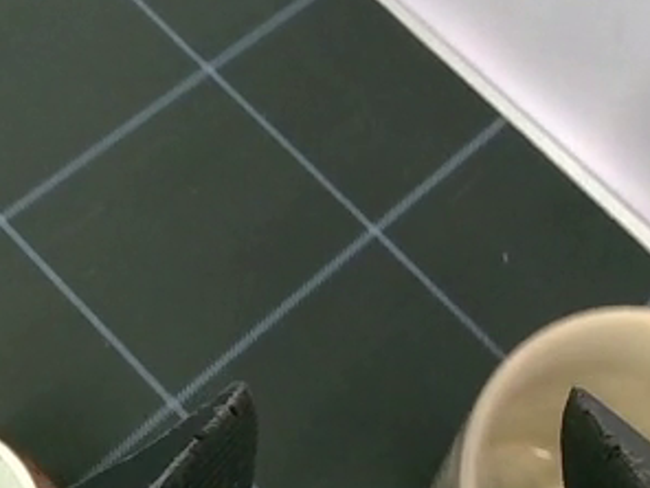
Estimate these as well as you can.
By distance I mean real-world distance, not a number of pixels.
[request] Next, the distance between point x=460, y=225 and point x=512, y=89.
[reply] 7.3 centimeters.
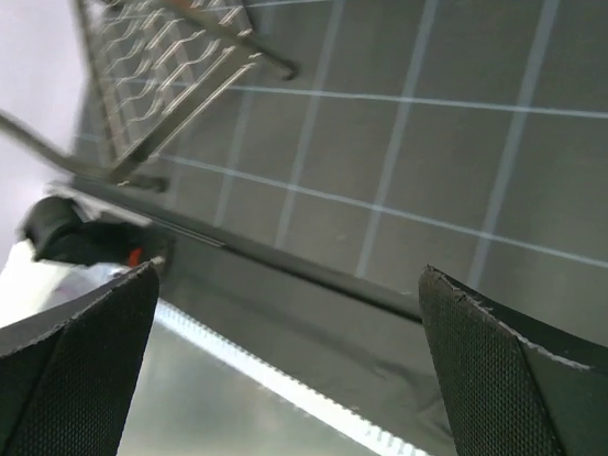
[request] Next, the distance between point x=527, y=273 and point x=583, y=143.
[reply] 10.9 centimeters.
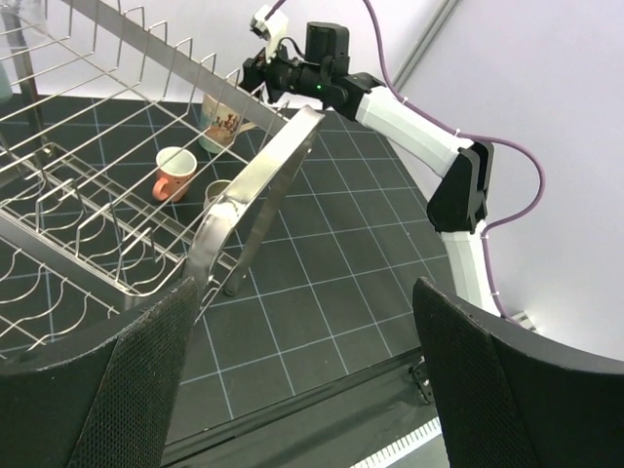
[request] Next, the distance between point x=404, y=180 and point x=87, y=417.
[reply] 105.7 centimeters.
